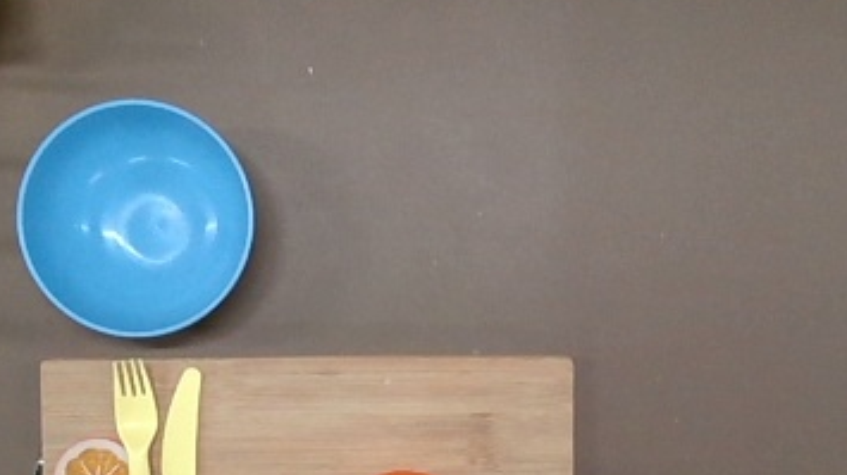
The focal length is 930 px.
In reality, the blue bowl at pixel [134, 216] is 13.3 centimetres wide.
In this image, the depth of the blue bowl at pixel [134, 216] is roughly 56.4 centimetres.
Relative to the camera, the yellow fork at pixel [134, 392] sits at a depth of 56.6 centimetres.
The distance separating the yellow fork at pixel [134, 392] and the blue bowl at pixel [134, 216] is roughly 10.8 centimetres.
